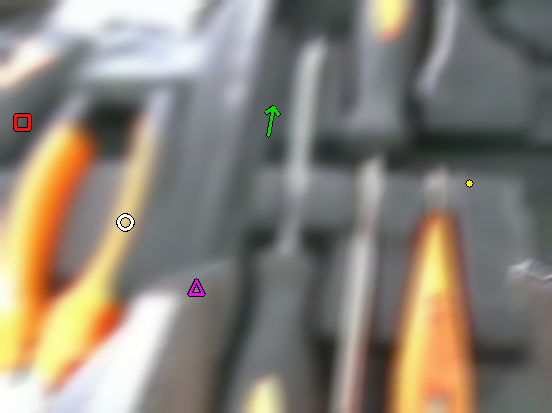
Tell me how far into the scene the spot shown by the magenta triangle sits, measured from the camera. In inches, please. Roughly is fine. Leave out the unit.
5
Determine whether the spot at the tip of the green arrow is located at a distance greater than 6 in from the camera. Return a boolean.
True
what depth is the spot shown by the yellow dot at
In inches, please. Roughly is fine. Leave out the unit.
6
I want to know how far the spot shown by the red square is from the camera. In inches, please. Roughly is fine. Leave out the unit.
8
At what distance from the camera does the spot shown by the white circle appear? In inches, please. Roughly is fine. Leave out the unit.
7
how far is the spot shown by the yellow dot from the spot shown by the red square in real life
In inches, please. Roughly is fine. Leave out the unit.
6
